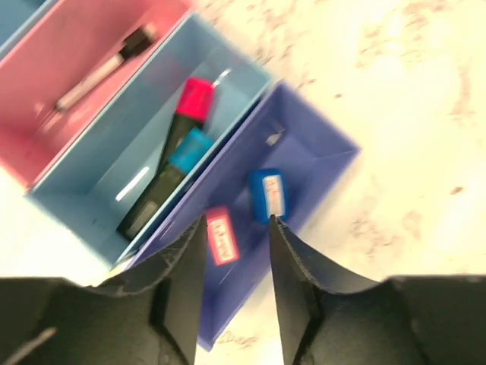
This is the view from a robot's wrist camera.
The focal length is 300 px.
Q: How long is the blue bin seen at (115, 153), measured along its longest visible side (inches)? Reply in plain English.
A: The overall length of the blue bin seen at (115, 153) works out to 6.4 in.
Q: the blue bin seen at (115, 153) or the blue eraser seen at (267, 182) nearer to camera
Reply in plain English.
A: Measured from the camera, the closer of the blue bin seen at (115, 153) and the blue eraser seen at (267, 182) is the blue eraser.
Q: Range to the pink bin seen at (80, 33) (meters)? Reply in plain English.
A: Along the camera's viewing axis, the pink bin seen at (80, 33) is 0.230 m out.
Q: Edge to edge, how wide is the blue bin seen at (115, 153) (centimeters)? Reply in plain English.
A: The blue bin seen at (115, 153) has a width of 7.6 cm.
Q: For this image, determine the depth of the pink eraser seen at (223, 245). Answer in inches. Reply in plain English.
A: From where the picture was taken, the pink eraser seen at (223, 245) is about 8.1 in away.
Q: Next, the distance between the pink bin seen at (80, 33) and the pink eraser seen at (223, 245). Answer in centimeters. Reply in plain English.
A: Going straight from the pink bin seen at (80, 33) to the pink eraser seen at (223, 245) covers 19.8 cm.
